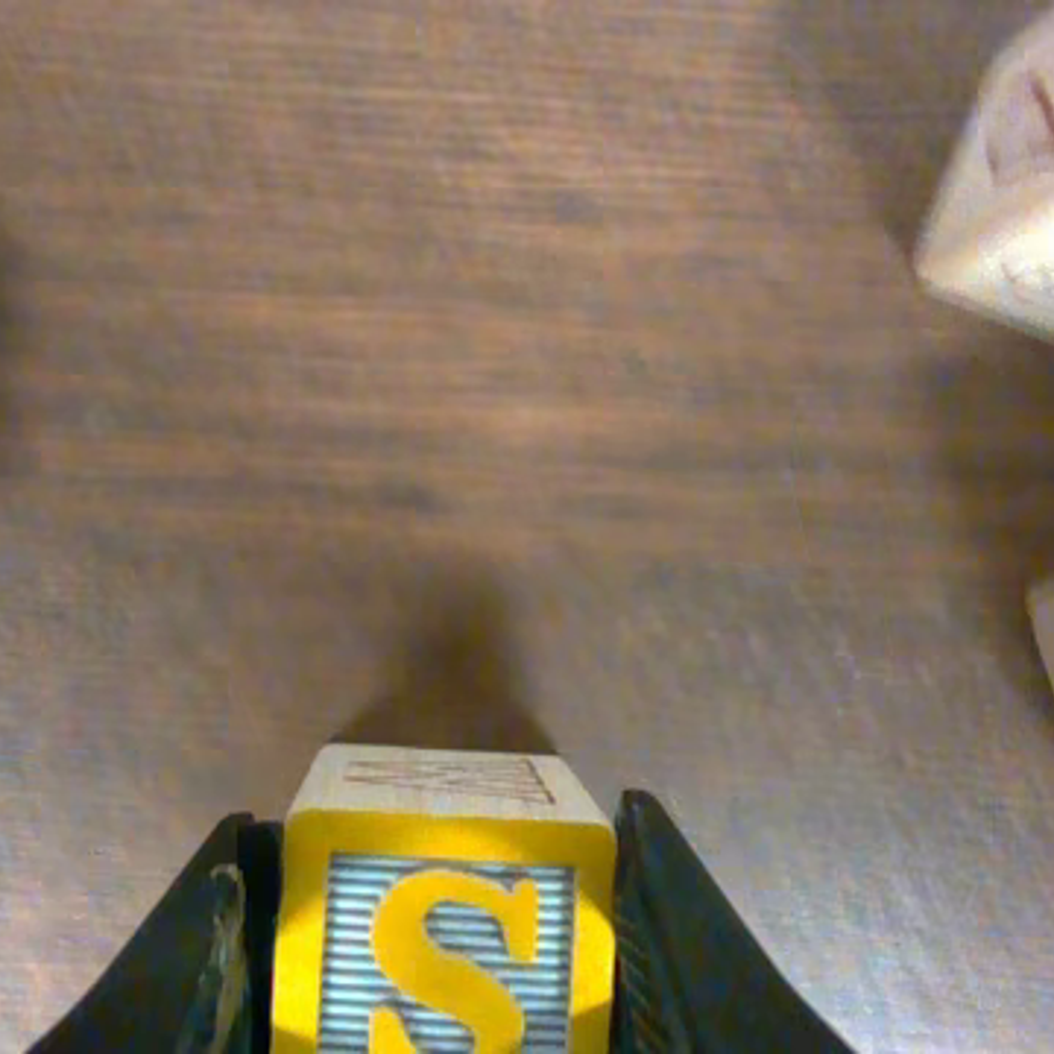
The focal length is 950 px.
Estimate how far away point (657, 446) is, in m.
0.116
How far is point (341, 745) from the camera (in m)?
0.109
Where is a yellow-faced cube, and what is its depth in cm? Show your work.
Position in the image: (446, 950)
Edges: (284, 898), (609, 907)
Apparent span = sqrt((609 - 284)**2 + (907 - 898)**2) = 325 px
Physical span ~ 2.6 cm
Depth = focal length * physical span / apparent span = 950 * 2.6 / 325 = 7.6 cm
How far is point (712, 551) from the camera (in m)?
0.116
